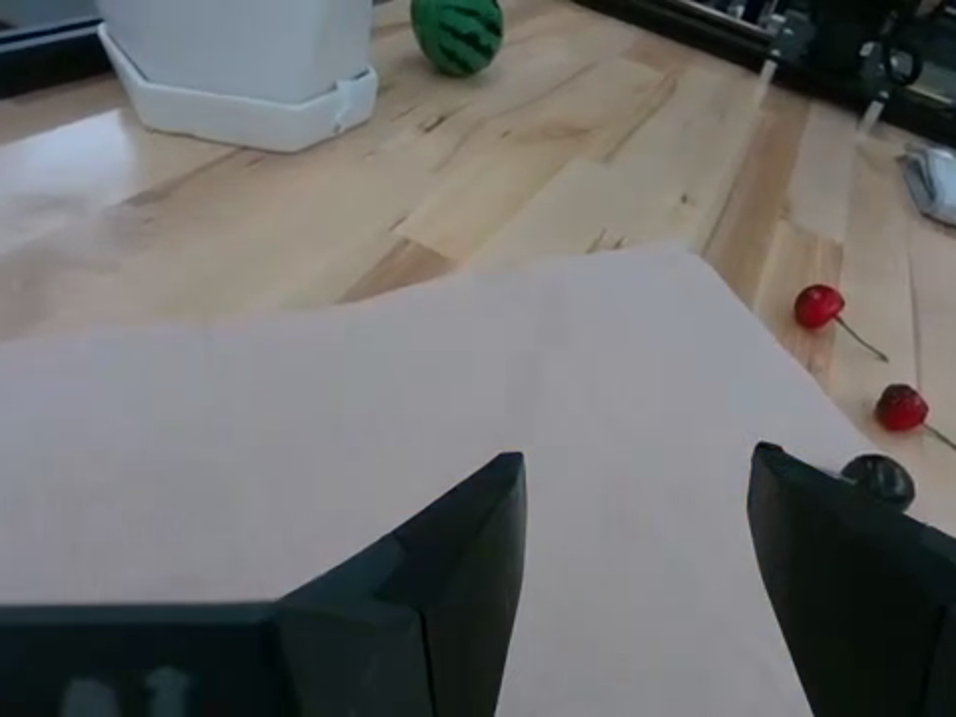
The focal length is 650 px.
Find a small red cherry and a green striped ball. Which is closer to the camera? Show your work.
Small red cherry: at (817, 305), depth ~ 32.2 cm
Green striped ball: at (463, 32), depth ~ 41.6 cm
Compare the depths: 32.2 < 41.6
Closer to the camera: small red cherry
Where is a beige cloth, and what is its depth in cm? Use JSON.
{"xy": [176, 461], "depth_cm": 19.1}
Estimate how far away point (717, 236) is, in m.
0.376
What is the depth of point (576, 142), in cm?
42.0
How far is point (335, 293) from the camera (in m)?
0.262
